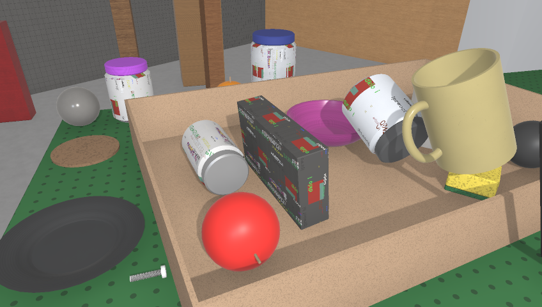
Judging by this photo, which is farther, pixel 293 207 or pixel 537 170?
pixel 537 170

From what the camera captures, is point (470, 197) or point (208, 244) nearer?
point (208, 244)

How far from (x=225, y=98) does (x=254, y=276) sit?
1.119ft

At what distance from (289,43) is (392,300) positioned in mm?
449

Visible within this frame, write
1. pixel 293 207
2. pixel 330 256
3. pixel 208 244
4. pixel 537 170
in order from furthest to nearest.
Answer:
pixel 537 170 > pixel 293 207 > pixel 208 244 > pixel 330 256

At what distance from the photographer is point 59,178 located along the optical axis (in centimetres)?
49.0

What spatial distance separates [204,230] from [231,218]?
0.032 metres

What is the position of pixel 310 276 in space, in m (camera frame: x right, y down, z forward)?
(0.029, 0.088, 0.263)

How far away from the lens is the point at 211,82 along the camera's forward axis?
2803mm

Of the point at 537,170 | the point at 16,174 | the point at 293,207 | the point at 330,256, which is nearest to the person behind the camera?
the point at 330,256

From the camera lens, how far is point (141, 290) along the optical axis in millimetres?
331

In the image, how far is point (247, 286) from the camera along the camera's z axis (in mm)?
243

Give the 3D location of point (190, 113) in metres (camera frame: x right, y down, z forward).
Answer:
(-0.131, -0.065, 0.592)

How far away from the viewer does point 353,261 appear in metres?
0.277

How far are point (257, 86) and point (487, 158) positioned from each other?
364 millimetres

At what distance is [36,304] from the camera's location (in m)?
0.317

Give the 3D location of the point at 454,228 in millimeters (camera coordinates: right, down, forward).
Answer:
(161, 65, 321)

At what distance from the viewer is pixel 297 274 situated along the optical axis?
0.255 meters

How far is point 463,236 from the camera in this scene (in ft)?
1.103

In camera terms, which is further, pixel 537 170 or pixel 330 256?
pixel 537 170

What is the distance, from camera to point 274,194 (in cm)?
45.0

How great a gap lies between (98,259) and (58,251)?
4.5 centimetres

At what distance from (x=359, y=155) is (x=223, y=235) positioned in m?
0.301
